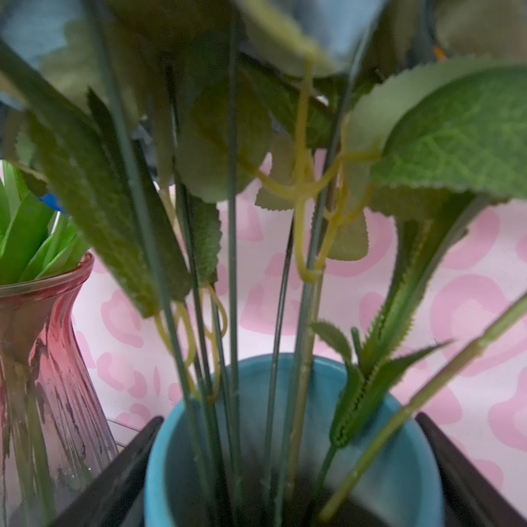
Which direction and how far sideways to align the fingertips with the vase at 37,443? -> 17.1 centimeters to the left
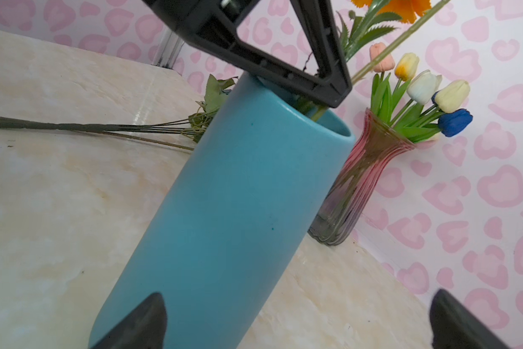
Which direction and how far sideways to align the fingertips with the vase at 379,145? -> 13.4 centimeters to the right
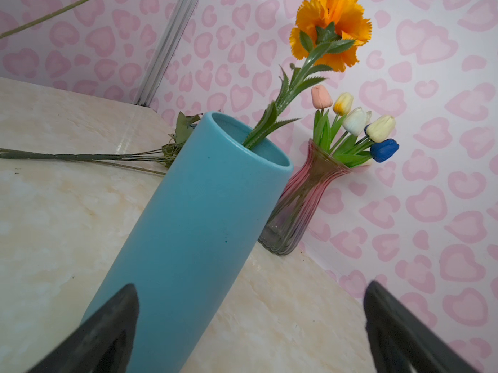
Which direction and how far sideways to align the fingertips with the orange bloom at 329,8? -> 8.1 centimeters to the right
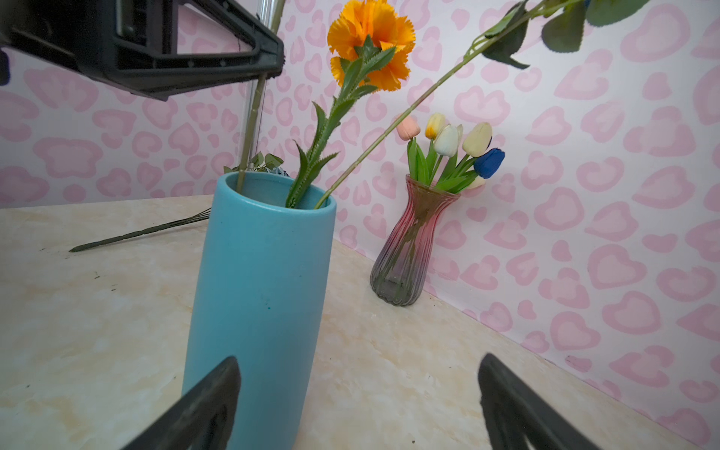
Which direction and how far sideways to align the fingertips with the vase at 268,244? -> 4.5 centimeters to the left
